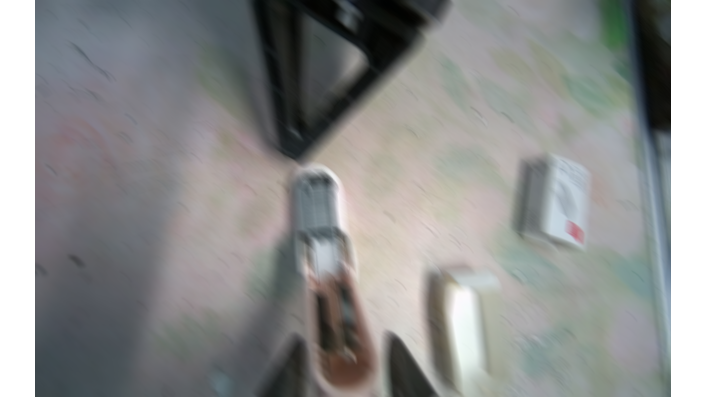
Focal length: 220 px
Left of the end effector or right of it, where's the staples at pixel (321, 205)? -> Left.
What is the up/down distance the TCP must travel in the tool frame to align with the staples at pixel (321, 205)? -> 36 mm up.
